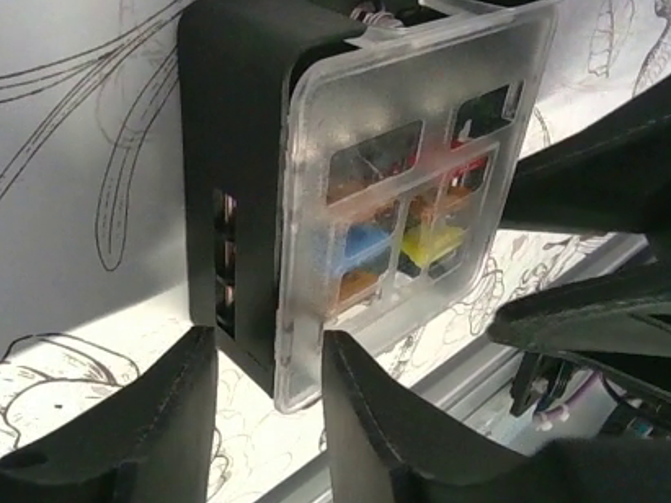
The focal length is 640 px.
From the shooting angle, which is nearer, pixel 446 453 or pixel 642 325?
pixel 446 453

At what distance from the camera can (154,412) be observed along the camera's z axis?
9.0 centimetres

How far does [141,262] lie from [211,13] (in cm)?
5.9

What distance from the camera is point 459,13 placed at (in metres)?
0.141

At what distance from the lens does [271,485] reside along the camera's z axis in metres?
0.255

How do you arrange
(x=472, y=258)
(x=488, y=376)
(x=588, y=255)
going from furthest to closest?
1. (x=588, y=255)
2. (x=488, y=376)
3. (x=472, y=258)

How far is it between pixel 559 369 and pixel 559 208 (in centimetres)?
28.0

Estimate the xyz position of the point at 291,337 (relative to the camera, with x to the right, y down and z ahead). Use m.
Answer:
(-0.010, 0.019, 0.142)

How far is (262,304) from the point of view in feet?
0.452

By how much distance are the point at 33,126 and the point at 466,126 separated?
0.309 feet

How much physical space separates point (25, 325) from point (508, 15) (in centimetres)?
12.3

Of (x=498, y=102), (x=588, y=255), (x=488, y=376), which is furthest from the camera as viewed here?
(x=588, y=255)

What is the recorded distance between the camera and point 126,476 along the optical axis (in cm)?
6.2

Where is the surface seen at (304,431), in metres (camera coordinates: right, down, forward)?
(-0.012, 0.072, 0.252)

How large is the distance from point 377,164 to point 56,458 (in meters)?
0.087

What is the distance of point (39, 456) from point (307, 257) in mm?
72

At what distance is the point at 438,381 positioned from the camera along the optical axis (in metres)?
0.336

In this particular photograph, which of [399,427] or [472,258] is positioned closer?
[399,427]

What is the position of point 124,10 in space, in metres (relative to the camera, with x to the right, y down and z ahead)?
(-0.039, -0.044, 0.115)

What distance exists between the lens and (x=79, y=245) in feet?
0.430

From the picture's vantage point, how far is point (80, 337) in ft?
0.470

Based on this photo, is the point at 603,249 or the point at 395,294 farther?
the point at 603,249

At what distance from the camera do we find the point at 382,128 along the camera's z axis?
129mm
